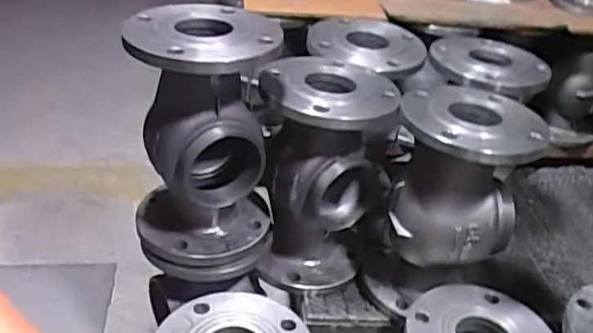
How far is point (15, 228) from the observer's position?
4.004 feet

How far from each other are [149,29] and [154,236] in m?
0.265

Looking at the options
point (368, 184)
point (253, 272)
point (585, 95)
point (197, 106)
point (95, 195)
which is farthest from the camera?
point (585, 95)

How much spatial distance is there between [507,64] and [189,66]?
0.557m

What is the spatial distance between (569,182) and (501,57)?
349mm

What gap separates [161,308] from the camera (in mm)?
832

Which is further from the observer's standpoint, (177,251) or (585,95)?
(585,95)

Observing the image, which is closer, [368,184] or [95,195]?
[368,184]

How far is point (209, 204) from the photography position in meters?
0.721

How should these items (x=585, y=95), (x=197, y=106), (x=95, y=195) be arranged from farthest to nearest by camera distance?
(x=585, y=95), (x=95, y=195), (x=197, y=106)

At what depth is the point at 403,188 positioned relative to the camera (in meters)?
0.762

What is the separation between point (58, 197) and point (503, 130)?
97.1 cm

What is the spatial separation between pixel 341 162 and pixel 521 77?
333 millimetres

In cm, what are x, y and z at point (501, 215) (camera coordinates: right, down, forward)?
(25.8, 6.1, 76.0)

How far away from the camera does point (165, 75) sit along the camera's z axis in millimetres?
649

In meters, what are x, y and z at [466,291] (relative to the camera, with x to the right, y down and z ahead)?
(0.215, 0.158, 0.762)

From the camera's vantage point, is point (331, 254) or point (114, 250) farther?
point (114, 250)

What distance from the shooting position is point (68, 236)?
3.869ft

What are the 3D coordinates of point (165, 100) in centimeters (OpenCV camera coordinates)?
(-15.4, -7.7, 71.1)

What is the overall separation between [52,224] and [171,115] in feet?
2.019

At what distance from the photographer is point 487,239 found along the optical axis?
0.764m

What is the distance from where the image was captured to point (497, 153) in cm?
69.8

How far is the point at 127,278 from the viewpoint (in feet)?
3.620
